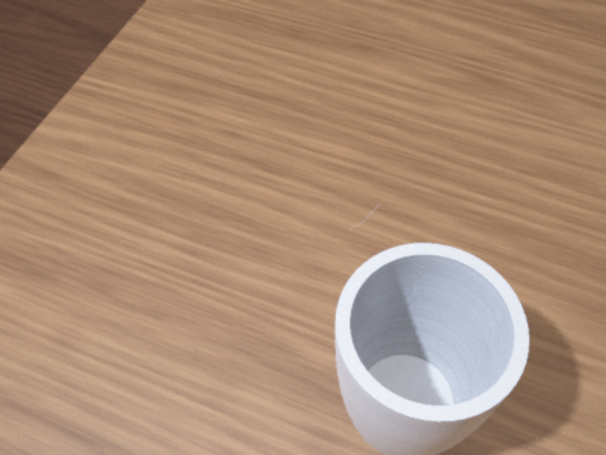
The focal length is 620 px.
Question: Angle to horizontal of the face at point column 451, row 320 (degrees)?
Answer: 86

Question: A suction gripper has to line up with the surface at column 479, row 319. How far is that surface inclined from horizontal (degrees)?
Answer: 88

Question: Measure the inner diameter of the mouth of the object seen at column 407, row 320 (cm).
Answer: 5.4

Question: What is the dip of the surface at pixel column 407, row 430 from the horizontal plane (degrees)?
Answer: 89

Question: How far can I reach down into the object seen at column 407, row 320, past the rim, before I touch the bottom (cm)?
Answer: 7.8

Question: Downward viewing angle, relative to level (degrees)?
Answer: 57

